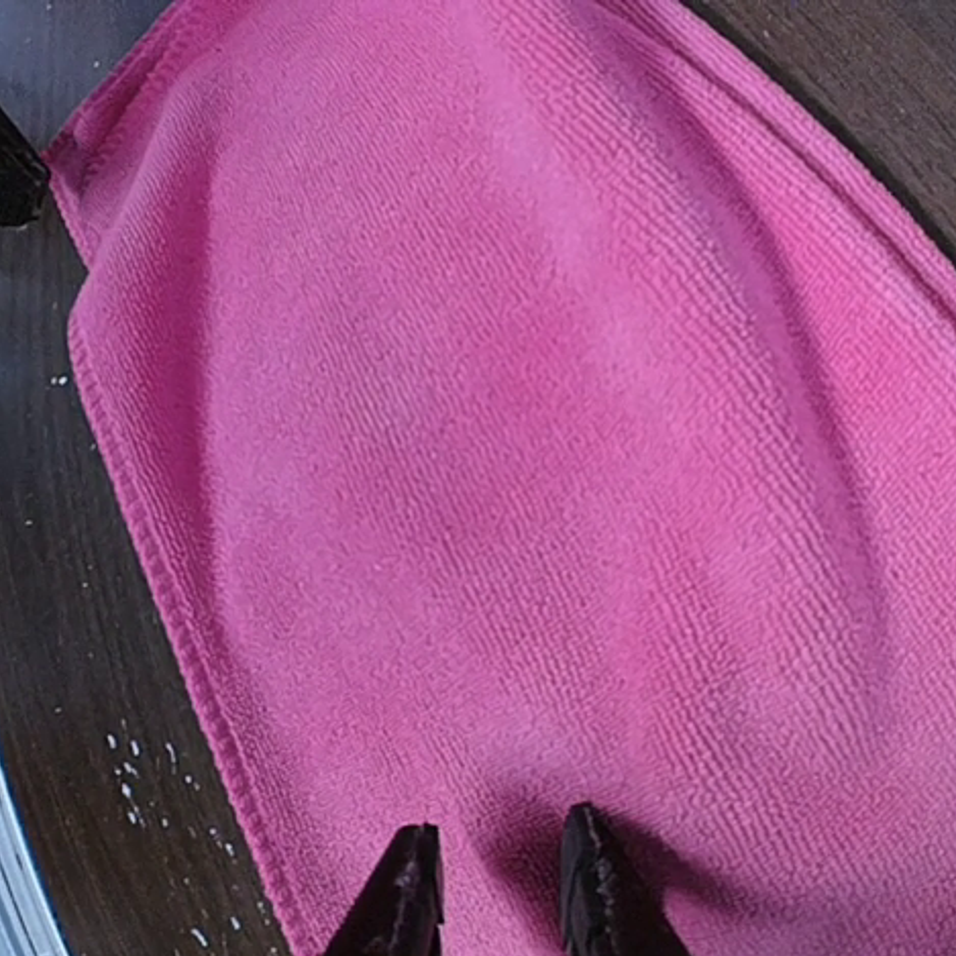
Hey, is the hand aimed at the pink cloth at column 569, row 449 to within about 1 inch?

no

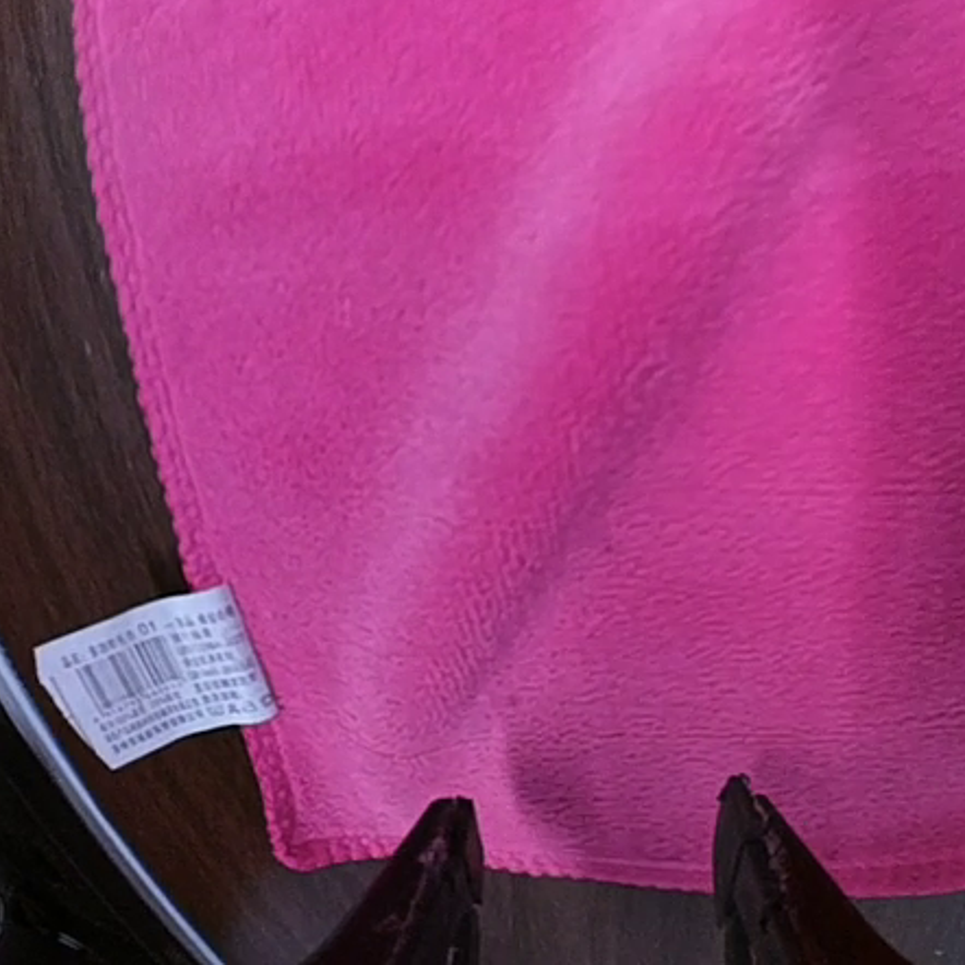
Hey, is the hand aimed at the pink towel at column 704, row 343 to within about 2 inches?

no

